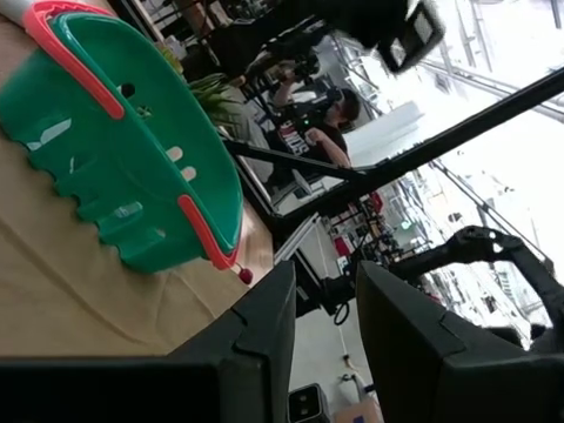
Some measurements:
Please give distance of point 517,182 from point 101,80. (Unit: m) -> Approx. 4.414 meters.
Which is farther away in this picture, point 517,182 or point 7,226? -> Point 517,182.
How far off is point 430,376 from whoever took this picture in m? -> Approx. 0.061 meters.
